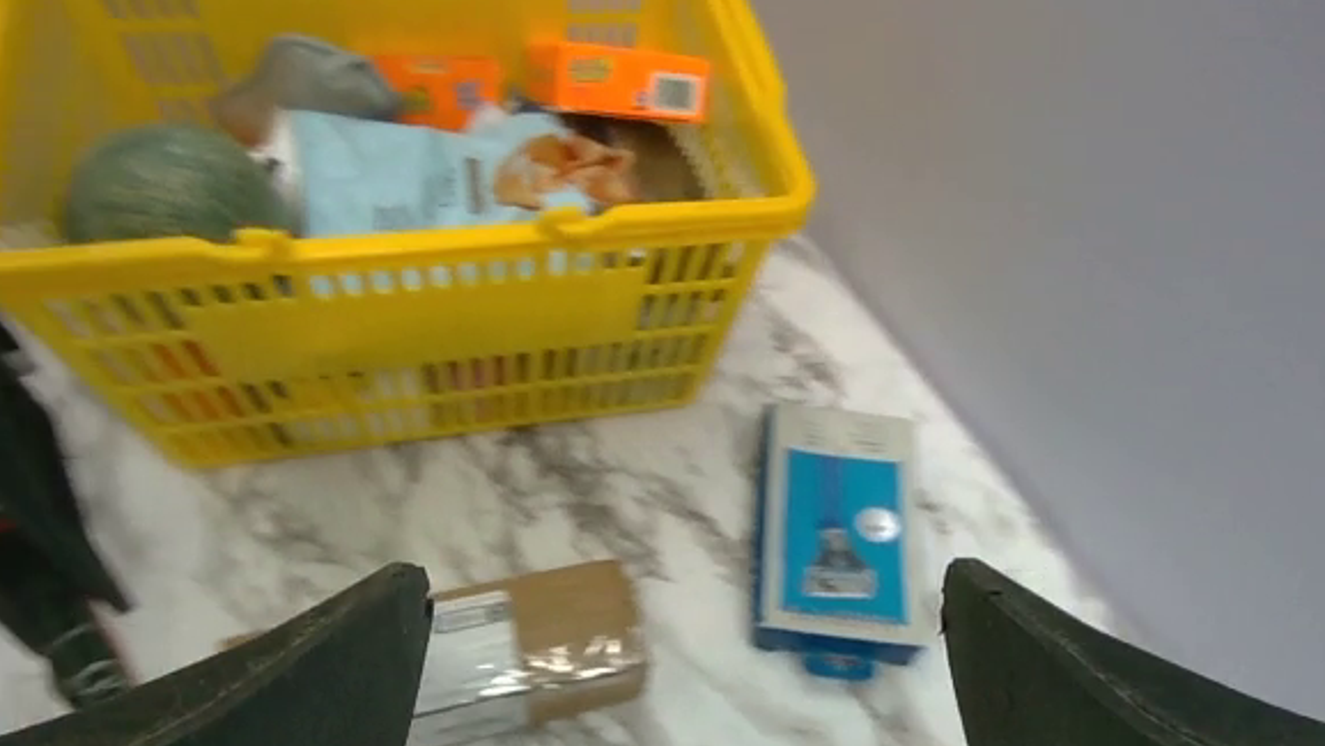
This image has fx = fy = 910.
### The blue-and-white box located at (839,572): how wide? Report lengths in m. Leave out the unit.
0.117

### Checking: how far is the blue-and-white box located at (839,572) from my camera right now? Report lengths in m. Leave out the unit.
0.641

